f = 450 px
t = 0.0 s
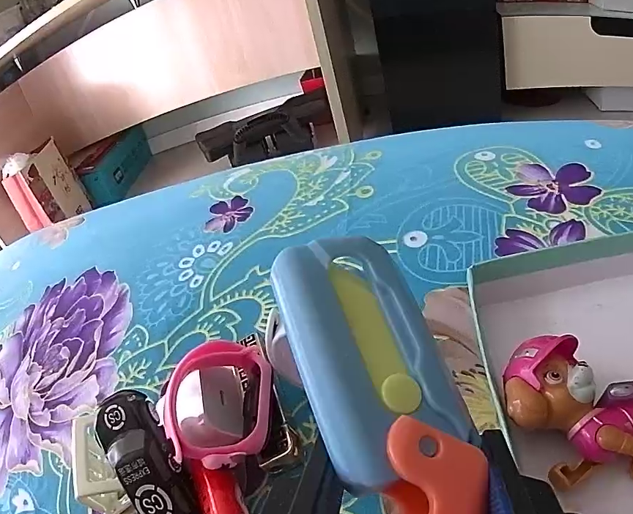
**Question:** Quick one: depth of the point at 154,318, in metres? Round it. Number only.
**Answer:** 0.31

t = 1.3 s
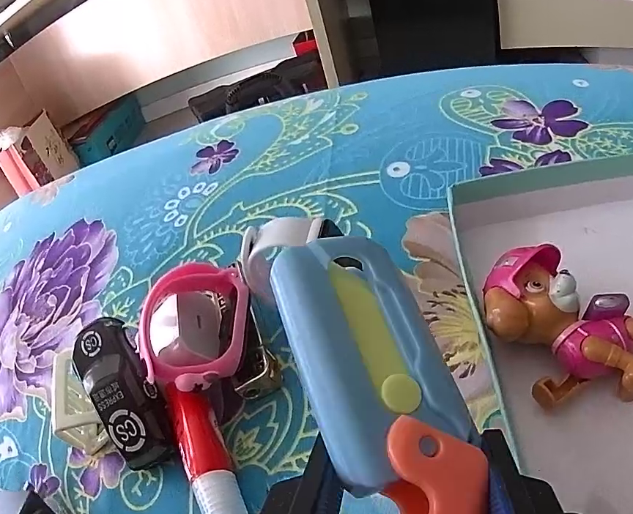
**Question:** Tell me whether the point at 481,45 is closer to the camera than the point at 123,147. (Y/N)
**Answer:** Y

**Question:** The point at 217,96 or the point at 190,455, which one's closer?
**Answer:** point at 190,455

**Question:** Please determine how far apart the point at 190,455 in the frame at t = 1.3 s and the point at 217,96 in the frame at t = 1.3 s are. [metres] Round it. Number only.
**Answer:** 1.27

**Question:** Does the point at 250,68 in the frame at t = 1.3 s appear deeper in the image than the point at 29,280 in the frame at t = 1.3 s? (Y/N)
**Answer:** Y

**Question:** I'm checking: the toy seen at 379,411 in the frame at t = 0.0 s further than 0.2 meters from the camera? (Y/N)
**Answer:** N

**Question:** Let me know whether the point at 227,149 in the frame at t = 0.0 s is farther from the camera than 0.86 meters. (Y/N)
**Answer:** Y

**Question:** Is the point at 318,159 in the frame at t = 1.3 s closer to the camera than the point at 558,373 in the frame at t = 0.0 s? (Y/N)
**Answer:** N

